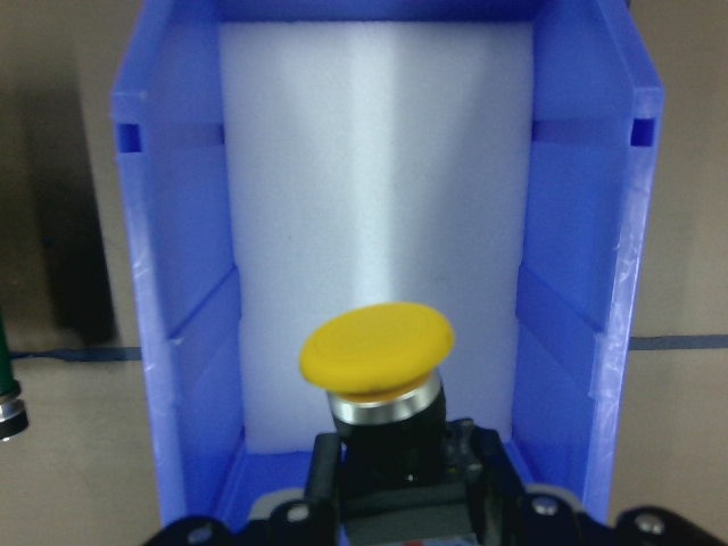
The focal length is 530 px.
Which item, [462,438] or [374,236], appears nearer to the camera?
[462,438]

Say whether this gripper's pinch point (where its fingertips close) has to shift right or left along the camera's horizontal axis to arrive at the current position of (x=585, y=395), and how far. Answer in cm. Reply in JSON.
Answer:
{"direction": "right", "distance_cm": 8.8}

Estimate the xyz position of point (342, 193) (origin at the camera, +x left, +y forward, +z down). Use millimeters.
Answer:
(14, 309, -46)

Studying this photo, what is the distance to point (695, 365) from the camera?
37.3cm

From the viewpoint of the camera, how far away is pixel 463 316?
1.079 ft

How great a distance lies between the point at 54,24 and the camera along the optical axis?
0.312m

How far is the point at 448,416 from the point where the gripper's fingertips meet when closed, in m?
0.196

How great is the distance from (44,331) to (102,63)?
18.3 cm

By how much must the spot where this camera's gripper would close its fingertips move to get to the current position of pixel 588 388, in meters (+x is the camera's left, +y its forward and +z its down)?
(-0.087, 0.075, -0.006)

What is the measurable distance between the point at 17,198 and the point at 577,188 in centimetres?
33.4

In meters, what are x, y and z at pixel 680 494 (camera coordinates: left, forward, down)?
(-0.240, 0.401, 0.169)

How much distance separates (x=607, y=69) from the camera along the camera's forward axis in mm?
215

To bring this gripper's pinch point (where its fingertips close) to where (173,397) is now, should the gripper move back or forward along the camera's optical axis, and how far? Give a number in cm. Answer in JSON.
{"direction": "forward", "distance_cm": 6.4}

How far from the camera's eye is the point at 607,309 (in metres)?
0.220

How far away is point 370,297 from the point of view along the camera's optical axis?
325 millimetres

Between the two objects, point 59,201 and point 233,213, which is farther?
point 59,201

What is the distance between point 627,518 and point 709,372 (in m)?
0.333

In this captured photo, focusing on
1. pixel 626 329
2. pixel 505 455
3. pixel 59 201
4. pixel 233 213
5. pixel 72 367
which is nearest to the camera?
pixel 505 455

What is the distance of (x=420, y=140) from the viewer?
30.2cm

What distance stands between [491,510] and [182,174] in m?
0.187

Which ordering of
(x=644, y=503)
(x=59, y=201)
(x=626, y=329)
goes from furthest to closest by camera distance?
(x=644, y=503) → (x=59, y=201) → (x=626, y=329)

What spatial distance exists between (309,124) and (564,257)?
15.5 centimetres

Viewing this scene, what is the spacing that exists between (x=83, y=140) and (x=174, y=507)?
22.8 cm

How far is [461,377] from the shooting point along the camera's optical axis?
340mm

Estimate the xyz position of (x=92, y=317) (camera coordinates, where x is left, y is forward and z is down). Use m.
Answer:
(0.186, 0.359, 0.031)

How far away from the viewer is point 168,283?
0.720 ft
